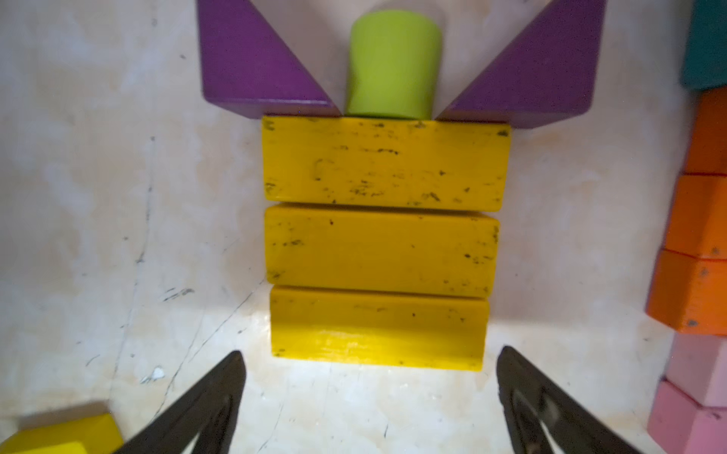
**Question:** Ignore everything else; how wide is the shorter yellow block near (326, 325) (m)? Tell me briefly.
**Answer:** Something like 0.028 metres.

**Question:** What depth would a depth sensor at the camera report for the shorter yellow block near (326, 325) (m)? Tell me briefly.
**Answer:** Around 0.103 metres.

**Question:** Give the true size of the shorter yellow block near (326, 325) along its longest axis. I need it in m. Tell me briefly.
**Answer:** 0.086 metres end to end.

